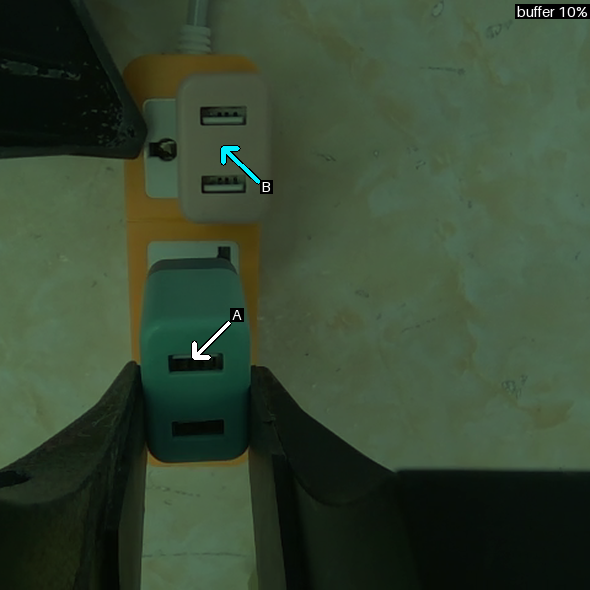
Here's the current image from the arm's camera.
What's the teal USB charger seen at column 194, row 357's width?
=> 1.0 in.
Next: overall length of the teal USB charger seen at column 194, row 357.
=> 2.0 in.
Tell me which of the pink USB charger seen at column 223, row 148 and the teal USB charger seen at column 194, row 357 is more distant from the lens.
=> The pink USB charger.
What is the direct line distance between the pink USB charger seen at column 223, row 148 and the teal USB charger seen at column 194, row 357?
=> 2.3 in.
